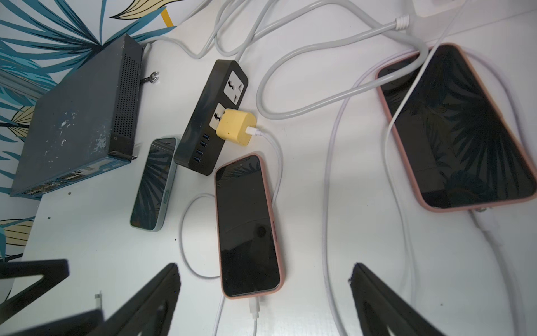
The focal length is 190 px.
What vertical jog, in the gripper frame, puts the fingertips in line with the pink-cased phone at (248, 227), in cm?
down: 7.1 cm
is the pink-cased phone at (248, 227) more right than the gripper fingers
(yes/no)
no
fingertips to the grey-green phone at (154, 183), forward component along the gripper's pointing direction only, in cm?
20.8 cm
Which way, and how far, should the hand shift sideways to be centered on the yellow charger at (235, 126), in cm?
left: 4.1 cm
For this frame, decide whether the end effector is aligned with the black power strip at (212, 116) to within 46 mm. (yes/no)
no
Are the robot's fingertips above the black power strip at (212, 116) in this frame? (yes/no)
no
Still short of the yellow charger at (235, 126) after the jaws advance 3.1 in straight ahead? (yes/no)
yes
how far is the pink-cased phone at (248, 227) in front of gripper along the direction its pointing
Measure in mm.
105 mm
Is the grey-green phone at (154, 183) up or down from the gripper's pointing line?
down
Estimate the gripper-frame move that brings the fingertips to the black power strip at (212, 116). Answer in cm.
left: 7.3 cm, then up: 2.9 cm, then forward: 19.5 cm
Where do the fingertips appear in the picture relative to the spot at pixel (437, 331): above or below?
above
